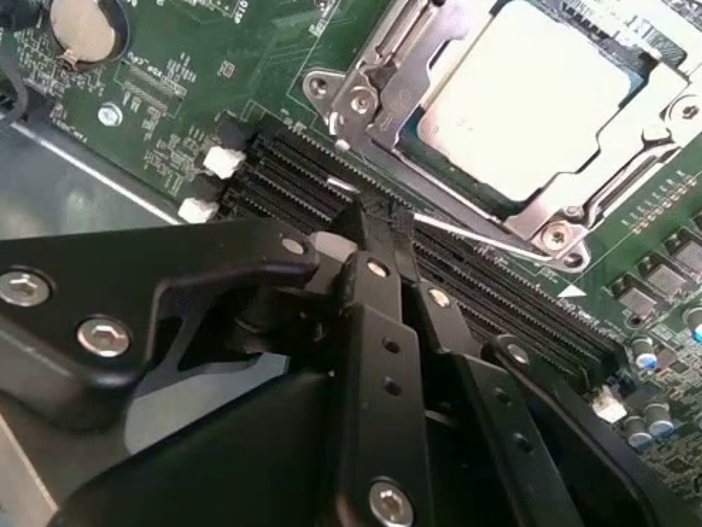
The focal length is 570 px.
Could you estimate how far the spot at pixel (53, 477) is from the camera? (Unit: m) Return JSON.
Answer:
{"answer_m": 0.060}
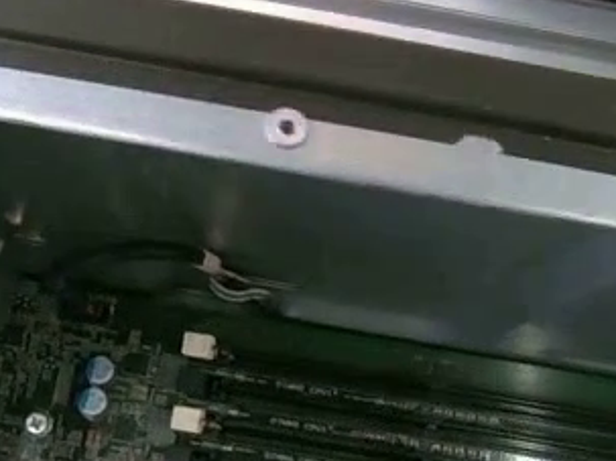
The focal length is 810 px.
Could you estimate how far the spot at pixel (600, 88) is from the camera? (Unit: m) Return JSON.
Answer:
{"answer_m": 0.101}
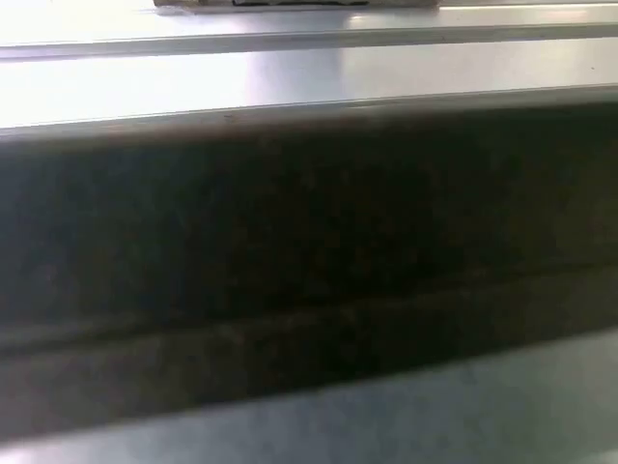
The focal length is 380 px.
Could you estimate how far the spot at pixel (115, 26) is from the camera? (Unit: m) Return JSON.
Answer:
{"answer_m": 0.186}
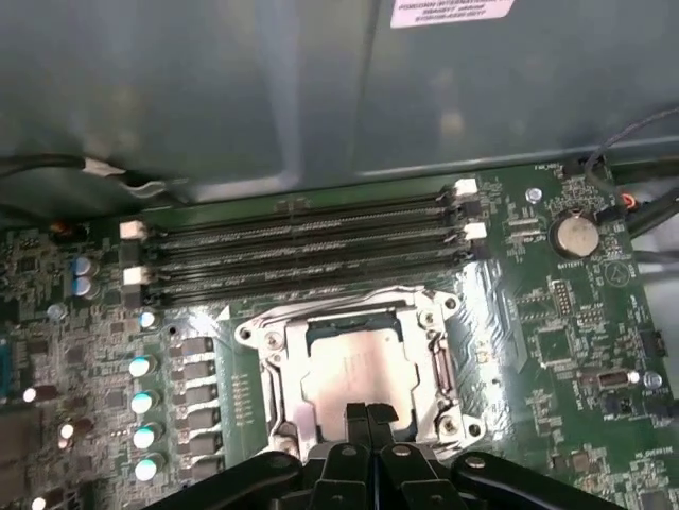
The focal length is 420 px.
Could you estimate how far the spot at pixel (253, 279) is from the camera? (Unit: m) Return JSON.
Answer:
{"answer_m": 0.193}
